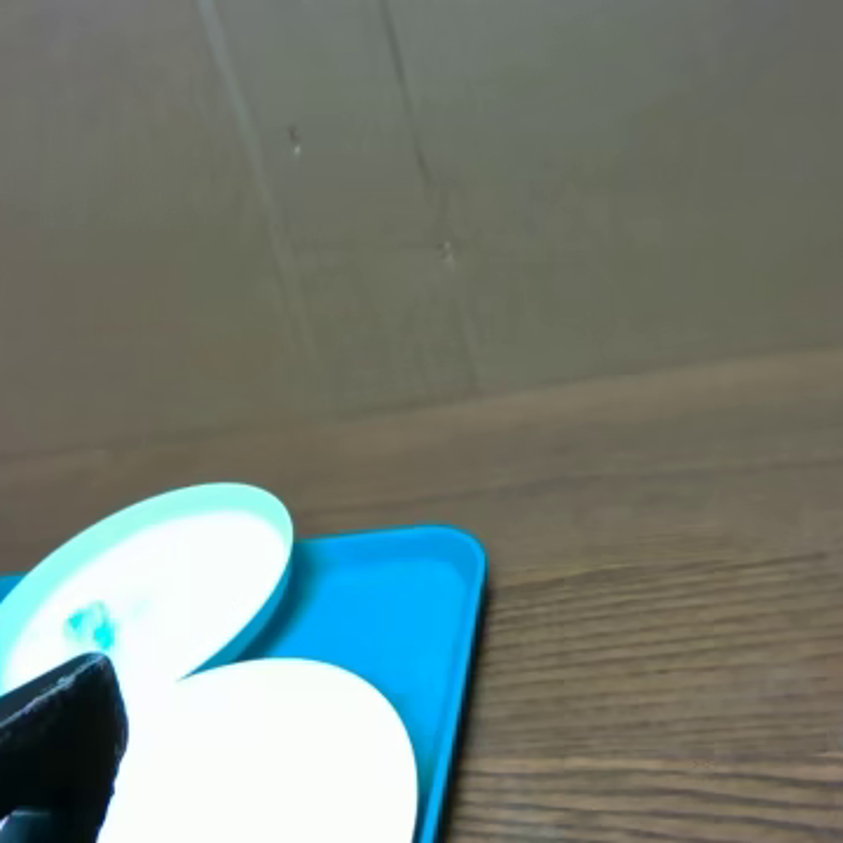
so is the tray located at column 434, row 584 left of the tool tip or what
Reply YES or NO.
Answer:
YES
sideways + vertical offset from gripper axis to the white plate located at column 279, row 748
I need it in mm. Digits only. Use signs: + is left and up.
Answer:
[+92, -203]
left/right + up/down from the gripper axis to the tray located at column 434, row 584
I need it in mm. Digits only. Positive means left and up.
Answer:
[+29, -189]
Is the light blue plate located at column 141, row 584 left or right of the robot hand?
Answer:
left
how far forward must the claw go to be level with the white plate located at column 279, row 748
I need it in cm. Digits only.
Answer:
17.4
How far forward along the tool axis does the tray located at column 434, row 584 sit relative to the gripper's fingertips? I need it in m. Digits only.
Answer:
0.276
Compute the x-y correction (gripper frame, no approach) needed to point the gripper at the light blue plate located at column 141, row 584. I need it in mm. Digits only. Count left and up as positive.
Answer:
[+216, -220]
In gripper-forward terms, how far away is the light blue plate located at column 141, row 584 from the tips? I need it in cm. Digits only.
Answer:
31.5
